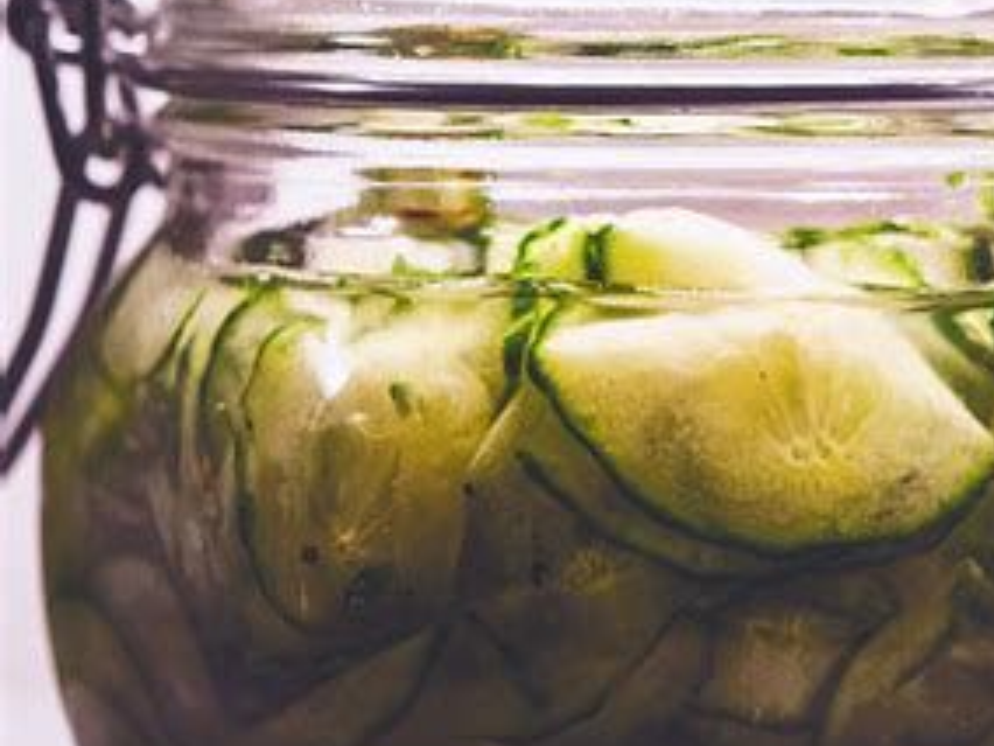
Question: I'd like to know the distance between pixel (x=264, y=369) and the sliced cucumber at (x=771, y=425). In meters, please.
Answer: Somewhere around 0.046 meters.

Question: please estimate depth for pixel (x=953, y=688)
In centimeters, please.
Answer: 54.5 centimeters, roughly.

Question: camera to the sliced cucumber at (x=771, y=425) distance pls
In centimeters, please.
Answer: It's 53.6 centimeters away.

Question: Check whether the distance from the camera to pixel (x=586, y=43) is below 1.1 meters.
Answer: Yep.

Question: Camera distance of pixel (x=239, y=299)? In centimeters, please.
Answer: Roughly 56.3 centimeters from the viewpoint.

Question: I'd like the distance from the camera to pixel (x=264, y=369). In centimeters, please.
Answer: That's 55.1 centimeters.

